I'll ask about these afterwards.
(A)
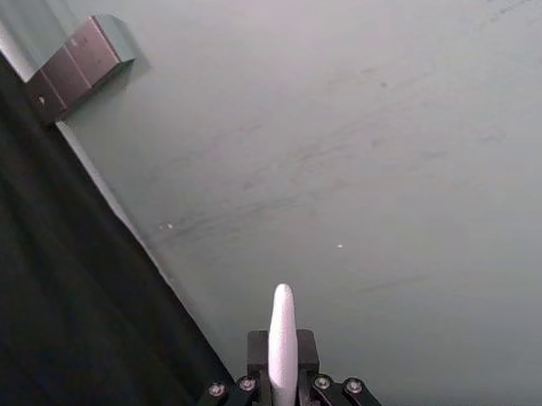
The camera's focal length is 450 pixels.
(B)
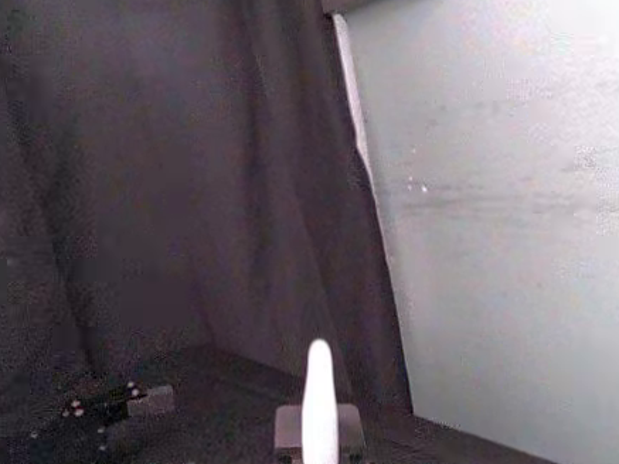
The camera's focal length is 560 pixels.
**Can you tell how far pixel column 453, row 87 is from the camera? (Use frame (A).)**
0.552 metres.

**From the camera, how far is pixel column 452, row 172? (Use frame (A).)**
0.605 metres.

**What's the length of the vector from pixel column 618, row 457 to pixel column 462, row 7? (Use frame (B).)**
0.603 metres.

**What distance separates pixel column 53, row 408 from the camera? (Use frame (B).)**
0.722 metres.

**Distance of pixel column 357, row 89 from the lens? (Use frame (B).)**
0.879 metres.

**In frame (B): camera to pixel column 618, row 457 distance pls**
0.726 metres.

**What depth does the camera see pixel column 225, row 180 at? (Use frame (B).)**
0.847 metres.

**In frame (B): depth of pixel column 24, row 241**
0.714 metres.

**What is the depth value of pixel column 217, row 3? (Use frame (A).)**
0.622 metres.

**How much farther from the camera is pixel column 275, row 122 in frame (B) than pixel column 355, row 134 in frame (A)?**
0.223 metres.

